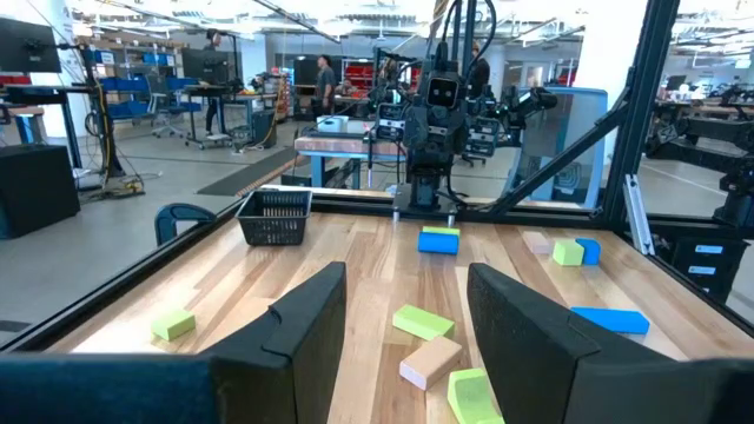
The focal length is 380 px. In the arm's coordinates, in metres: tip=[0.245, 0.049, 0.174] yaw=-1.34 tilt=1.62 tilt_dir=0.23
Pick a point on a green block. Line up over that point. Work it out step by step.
Green block: at (417, 322)
Going straight down, the gripper lands: below the picture
Offset right in the picture ≈ 0.034 m
Offset up in the picture ≈ 0.265 m
Picture right, in the arm's axes = (cos(yaw), sin(yaw)) = (cos(-1.34), sin(-1.34)) = (0.229, -0.973)
Picture up, in the arm's axes = (-sin(yaw), cos(yaw)) = (0.973, 0.229)
Move = offset right · picture right + offset up · picture up = 0.034 · (0.229, -0.973) + 0.265 · (0.973, 0.229) = (0.266, 0.028) m
Target = tip + move = (0.245, 0.049) + (0.266, 0.028) = (0.511, 0.077) m
Distance to move = √(0.266² + 0.028²) = 0.267 m
Already lined up (within 0.02 m)? 0.267 ≥ 0.02, so no
